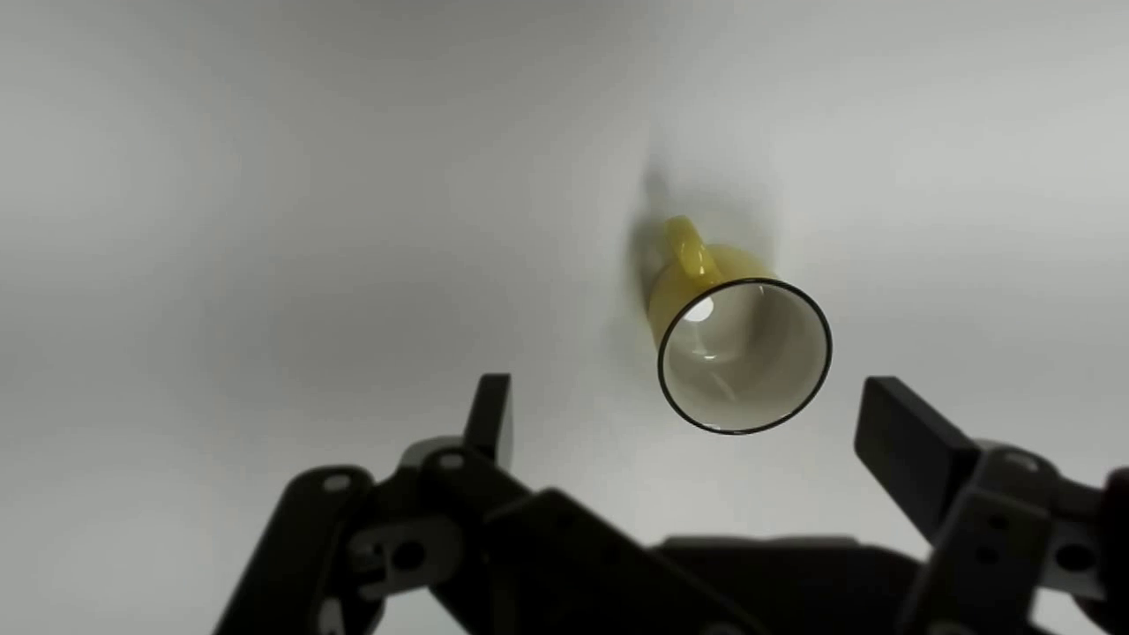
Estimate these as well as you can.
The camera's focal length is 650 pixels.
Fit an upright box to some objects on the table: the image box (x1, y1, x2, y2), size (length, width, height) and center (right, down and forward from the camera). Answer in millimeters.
yellow mug: [647, 216, 832, 435]; [110, 97, 94]; [101, -3, 392] mm

